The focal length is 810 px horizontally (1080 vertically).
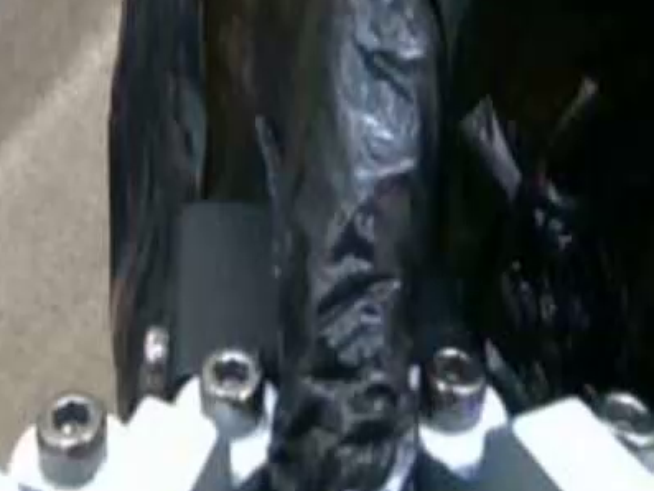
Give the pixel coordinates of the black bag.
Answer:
(348, 86)

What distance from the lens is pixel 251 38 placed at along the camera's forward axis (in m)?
0.117

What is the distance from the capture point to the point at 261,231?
106mm

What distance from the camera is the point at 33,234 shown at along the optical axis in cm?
49.4

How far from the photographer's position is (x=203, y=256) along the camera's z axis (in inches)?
4.10

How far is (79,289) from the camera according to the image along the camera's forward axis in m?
0.484

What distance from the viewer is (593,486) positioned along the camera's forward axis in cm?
7.8

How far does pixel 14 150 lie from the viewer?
518mm
